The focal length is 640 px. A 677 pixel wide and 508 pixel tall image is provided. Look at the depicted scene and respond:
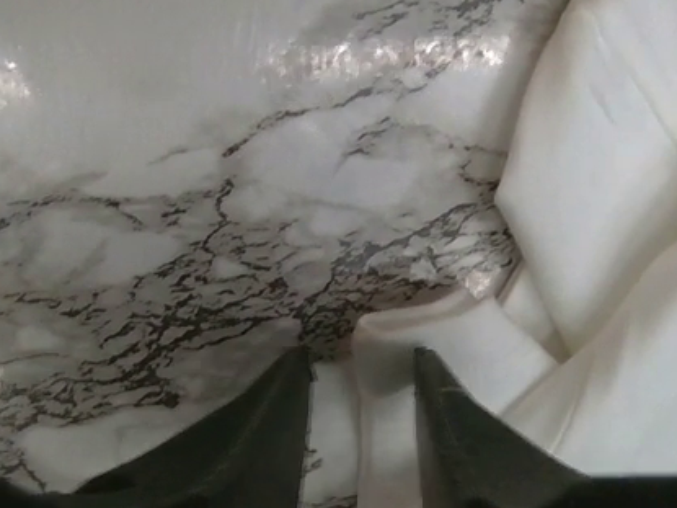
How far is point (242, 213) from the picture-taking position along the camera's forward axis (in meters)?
0.143

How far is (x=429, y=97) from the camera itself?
0.149 metres

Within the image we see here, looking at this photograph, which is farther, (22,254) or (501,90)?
(501,90)

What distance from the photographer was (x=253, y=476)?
0.278ft

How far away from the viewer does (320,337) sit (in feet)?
0.514

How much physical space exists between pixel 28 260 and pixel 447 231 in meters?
0.094

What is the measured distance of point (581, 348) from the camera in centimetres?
16.2

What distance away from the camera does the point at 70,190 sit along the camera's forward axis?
131 millimetres

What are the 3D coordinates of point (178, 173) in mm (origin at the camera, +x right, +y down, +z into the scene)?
(-33, -17, 137)

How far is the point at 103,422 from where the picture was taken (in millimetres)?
146

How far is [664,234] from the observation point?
174 mm

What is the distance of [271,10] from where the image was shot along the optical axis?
134 mm

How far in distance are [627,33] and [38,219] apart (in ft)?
0.475

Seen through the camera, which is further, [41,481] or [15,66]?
[41,481]

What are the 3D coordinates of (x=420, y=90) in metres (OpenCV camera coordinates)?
(0.019, -0.038, 0.148)

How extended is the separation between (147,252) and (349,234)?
4.5 centimetres

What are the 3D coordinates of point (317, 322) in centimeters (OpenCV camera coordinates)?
(-0.5, 1.7, 15.6)

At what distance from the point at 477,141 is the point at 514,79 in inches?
0.69

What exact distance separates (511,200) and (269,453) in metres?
0.088

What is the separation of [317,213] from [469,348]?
49 millimetres

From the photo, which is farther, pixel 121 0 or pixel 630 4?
pixel 630 4
